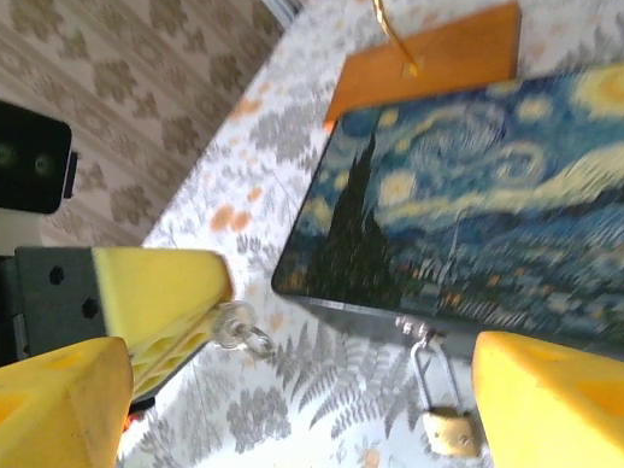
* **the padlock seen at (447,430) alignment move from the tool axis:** right 9.2 cm, down 18.7 cm
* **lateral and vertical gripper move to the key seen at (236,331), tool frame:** left 2.1 cm, down 4.1 cm
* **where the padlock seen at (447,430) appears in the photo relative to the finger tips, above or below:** below
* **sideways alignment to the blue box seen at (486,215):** right 11.3 cm
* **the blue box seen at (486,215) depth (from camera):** 27.8 cm
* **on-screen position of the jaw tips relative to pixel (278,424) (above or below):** above
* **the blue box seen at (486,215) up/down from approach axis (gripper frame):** down 6.6 cm
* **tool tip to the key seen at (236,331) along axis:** 5.1 cm
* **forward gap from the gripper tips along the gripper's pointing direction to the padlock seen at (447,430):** 12.2 cm
